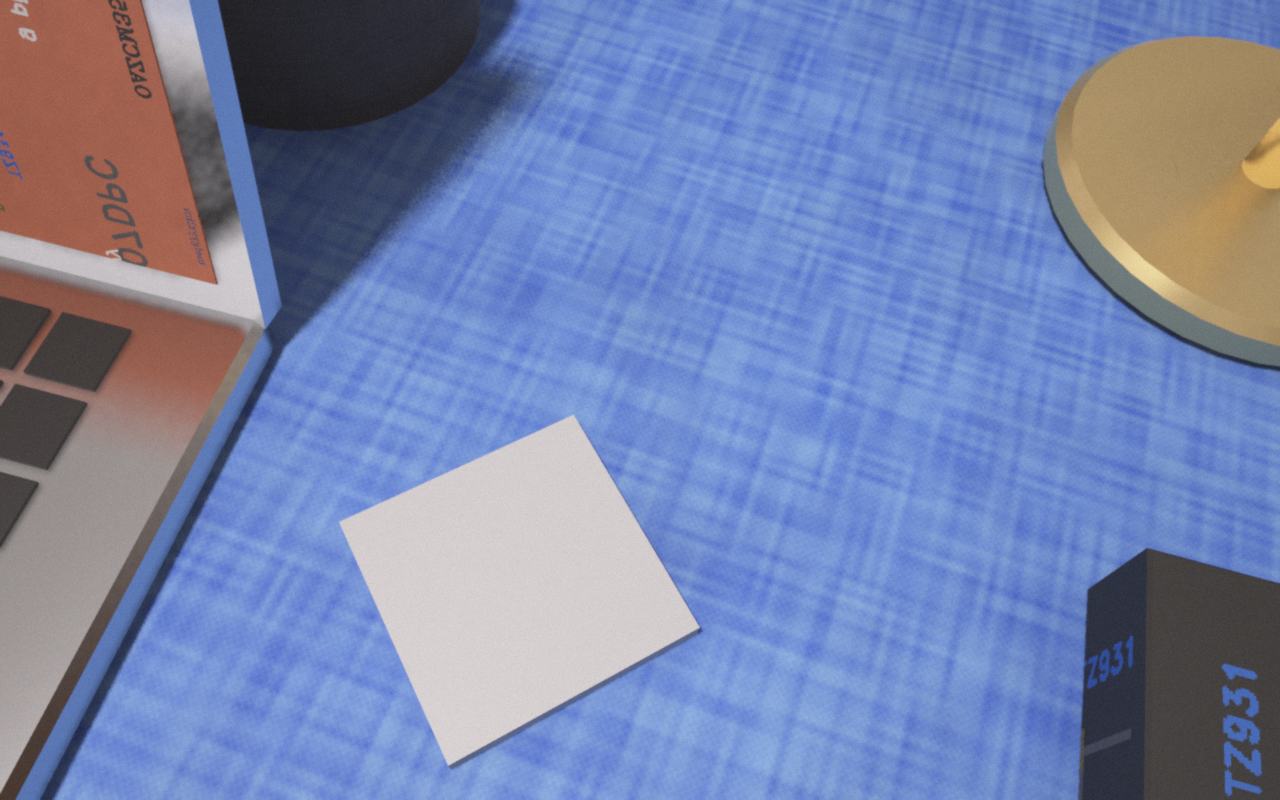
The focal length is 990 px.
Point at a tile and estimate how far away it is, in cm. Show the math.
Location: (515, 587)
Edges: (394, 645), (642, 532)
Apparent size = √((642 - 394)² + (645 - 532)²) = 273 px
True size ≈ 5.5 cm
Depth = focal length × true size / apparent size = 990 × 5.5 / 273 = 19.9 cm
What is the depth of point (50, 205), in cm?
20.9
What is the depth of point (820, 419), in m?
0.233
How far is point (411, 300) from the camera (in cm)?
24.1
